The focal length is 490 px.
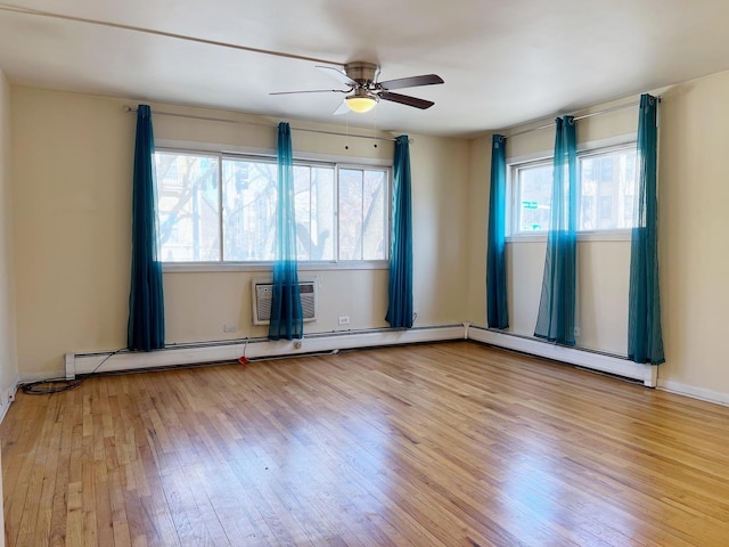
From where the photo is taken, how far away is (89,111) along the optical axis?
4754mm

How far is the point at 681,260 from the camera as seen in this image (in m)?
4.36

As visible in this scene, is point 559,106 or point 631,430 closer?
point 631,430

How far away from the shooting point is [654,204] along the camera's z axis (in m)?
4.41

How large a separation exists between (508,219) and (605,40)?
10.0 ft

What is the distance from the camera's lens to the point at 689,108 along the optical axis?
168 inches

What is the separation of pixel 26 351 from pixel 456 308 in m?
5.00

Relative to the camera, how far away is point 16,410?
379 centimetres

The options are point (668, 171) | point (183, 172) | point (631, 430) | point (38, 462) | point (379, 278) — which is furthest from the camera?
point (379, 278)

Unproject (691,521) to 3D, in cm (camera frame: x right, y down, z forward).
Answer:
(154, 117, 232)

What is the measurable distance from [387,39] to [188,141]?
2714 mm

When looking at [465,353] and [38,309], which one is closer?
[38,309]

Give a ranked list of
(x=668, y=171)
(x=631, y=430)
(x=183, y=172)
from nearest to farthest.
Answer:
(x=631, y=430)
(x=668, y=171)
(x=183, y=172)

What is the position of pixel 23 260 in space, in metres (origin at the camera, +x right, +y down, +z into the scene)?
(-3.14, -0.12, 4.53)

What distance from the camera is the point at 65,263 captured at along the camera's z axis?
4711 mm

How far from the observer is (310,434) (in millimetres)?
3367

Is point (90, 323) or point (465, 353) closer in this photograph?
point (90, 323)

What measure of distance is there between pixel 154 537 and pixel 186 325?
3305 mm

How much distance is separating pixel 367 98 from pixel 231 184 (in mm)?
2306

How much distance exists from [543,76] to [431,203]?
263cm

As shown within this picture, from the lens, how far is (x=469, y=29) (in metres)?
3.21

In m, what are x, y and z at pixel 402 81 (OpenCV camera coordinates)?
(0.27, -1.35, 3.47)

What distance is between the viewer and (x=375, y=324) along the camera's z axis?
6328mm
